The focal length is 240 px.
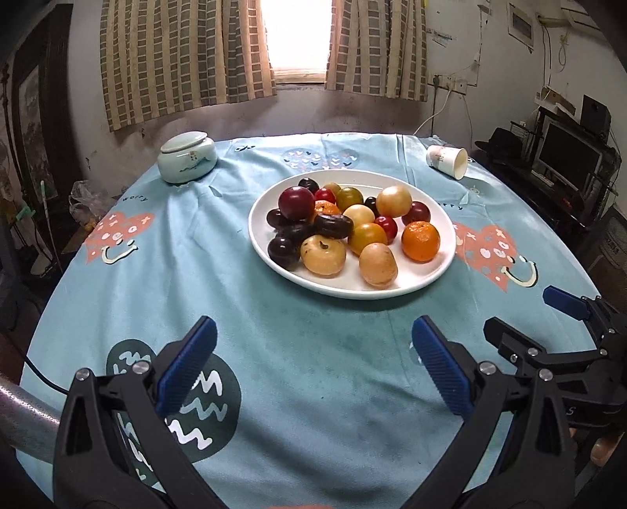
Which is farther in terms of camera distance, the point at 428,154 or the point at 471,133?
the point at 471,133

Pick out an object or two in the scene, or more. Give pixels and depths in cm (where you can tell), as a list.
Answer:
- paper cup (447,161): 42.9 cm
- light blue tablecloth (220,270): 25.8 cm
- white oval plate (425,276)
- lidded pale ceramic jar (187,157): 40.3 cm

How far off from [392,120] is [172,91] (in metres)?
1.050

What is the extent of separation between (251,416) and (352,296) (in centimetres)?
12.7

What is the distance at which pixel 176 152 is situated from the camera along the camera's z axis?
397mm

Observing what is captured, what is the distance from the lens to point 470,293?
22.8 cm

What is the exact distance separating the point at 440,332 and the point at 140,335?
256 millimetres

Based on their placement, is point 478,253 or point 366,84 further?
point 366,84

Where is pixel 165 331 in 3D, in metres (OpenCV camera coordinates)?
(-0.145, 0.082, 0.196)

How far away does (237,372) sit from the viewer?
174 millimetres

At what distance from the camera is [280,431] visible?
0.453ft

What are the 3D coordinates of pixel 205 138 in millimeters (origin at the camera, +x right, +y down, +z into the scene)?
(-232, -236, 445)

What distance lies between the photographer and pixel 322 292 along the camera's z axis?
20.2 centimetres

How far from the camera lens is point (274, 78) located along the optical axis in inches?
32.79

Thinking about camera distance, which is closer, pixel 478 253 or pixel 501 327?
pixel 501 327

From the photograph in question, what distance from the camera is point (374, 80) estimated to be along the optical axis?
76.0 cm

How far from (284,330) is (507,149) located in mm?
1304

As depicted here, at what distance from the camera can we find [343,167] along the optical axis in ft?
1.537
